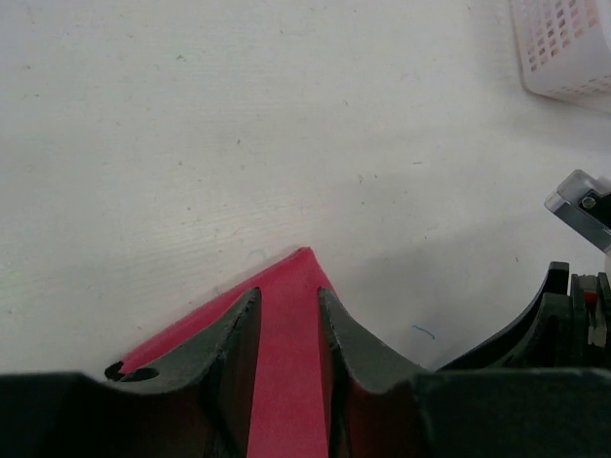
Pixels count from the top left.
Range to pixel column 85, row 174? Roughly 22.7 cm.
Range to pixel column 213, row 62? Roughly 27.3 cm.
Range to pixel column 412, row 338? Roughly 30.0 cm.
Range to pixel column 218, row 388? Roughly 7.0 cm.
